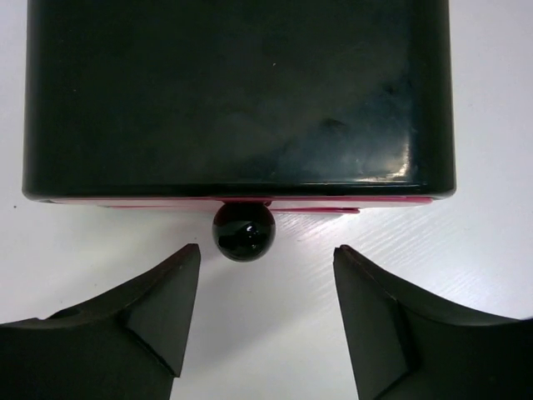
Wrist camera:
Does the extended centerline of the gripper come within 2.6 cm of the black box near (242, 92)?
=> no
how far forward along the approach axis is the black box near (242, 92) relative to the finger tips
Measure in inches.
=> ~1.4 in
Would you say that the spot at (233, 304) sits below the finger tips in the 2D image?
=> yes
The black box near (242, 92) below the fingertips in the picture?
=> no
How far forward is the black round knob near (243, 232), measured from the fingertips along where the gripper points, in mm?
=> ~7 mm
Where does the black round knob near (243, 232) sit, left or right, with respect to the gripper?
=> left
